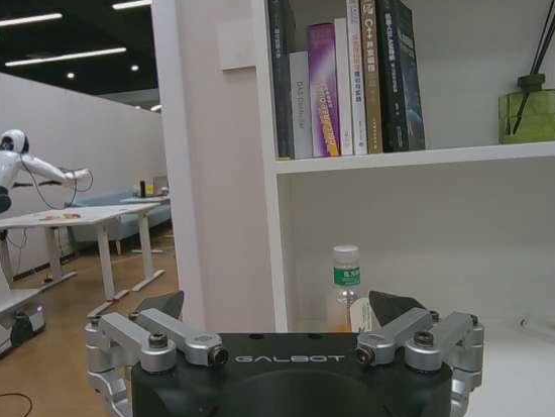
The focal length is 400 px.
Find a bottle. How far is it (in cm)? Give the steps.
Position in the image: (343, 295)
Endpoints: (333, 288), (359, 290)
Apparent size = √((359 − 333)² + (290 − 288)²) = 26 px
Physical size ≈ 4.0 cm
Depth = focal length × physical size / apparent size = 400 × 4.0 / 26 = 61.5 cm
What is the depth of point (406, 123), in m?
0.589
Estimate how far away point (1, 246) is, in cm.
337.5
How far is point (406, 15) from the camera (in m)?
0.696
